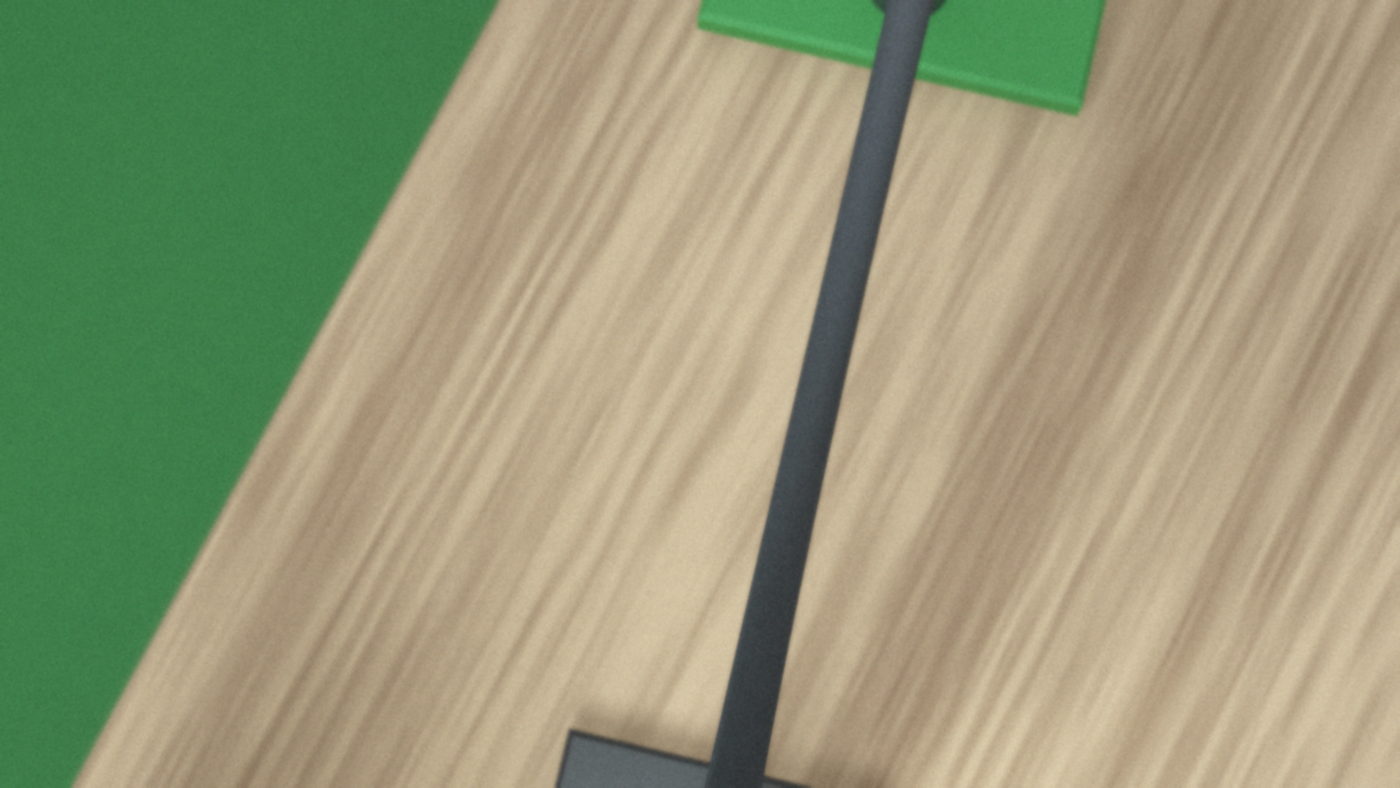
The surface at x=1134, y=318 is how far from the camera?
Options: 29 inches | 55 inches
29 inches
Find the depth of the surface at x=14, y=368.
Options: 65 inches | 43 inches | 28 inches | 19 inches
65 inches
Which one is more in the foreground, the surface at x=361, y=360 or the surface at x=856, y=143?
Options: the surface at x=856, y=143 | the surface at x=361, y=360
the surface at x=856, y=143
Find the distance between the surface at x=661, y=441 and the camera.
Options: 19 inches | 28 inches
28 inches
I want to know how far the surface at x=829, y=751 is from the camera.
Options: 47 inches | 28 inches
28 inches
